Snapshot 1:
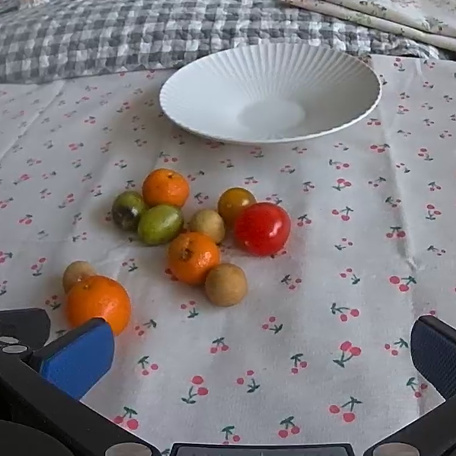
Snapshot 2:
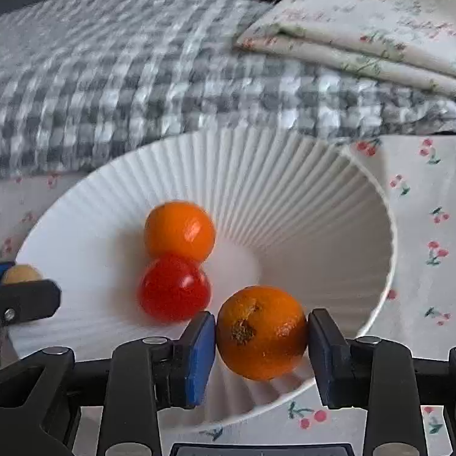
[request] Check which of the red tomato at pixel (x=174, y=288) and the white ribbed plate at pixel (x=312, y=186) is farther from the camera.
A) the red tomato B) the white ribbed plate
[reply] B
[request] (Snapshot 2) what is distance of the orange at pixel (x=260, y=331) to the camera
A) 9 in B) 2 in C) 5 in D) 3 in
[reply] C
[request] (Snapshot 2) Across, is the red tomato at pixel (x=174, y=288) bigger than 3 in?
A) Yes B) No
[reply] B
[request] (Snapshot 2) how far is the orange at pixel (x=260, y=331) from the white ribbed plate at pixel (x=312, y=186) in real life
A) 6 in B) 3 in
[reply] A
